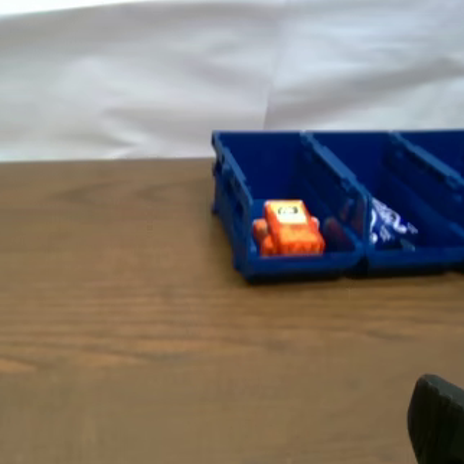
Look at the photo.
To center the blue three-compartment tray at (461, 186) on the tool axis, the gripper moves 22.5 centimetres right and 7.0 centimetres down.
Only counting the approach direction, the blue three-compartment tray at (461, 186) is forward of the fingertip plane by 31.4 centimetres.
